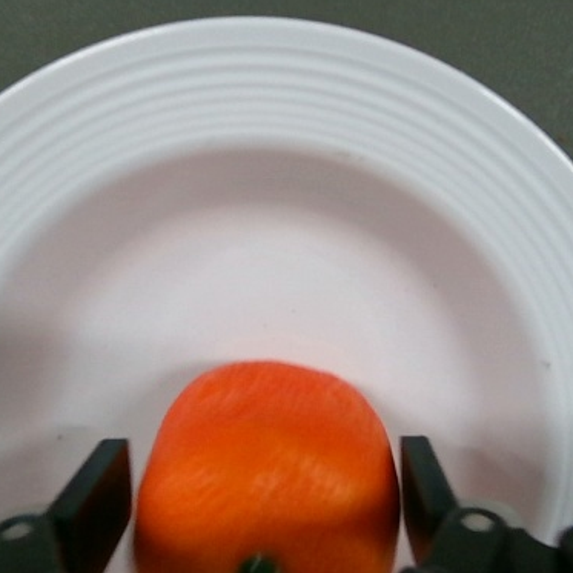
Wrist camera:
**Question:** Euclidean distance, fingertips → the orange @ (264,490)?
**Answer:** 0.042 m

